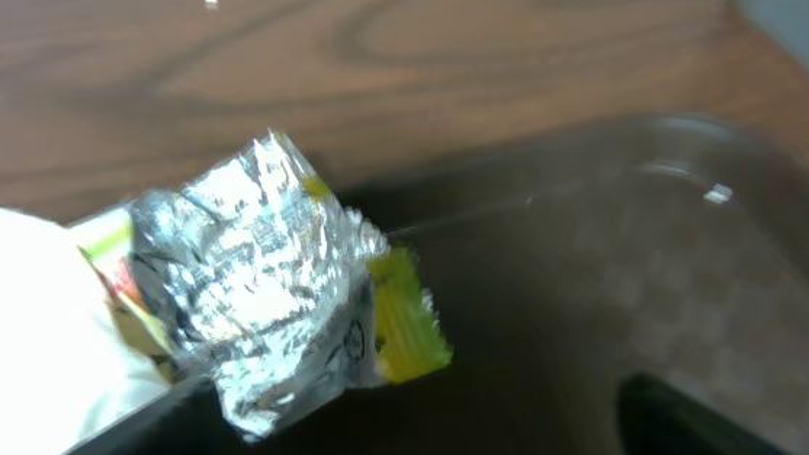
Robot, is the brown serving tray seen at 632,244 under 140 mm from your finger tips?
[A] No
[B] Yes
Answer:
[B]
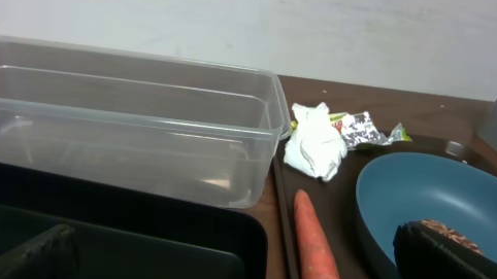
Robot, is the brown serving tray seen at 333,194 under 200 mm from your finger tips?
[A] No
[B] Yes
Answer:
[A]
